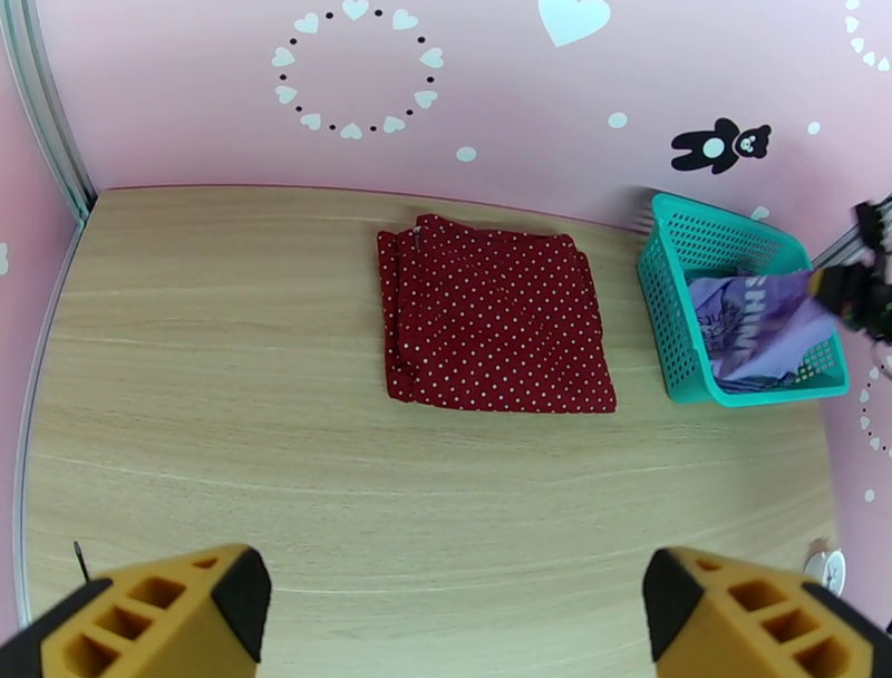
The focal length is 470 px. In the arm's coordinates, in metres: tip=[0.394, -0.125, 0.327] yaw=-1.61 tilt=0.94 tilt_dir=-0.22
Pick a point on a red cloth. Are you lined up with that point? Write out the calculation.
Red cloth: at (496, 318)
Going straight down, the gripper lands at: (360, 558)
Gap right in the picture: about 0.112 m
Gap up in the picture: about 0.222 m
Picture right, in the arm's axes = (cos(yaw), sin(yaw)) = (cos(-1.61), sin(-1.61)) = (-0.039, -0.999)
Picture up, in the arm's axes = (-sin(yaw), cos(yaw)) = (0.999, -0.039)
Move = gap right * picture right + gap up * picture up = 0.112 * (-0.039, -0.999) + 0.222 * (0.999, -0.039) = (0.217, -0.121) m
New position = tip + move = (0.394, -0.125) + (0.217, -0.121) = (0.611, -0.246) m
Distance to move = sqrt(0.217^2 + (-0.121)^2) = 0.248 m
Lined up (within 0.02 m)? 0.248 >= 0.02, so no
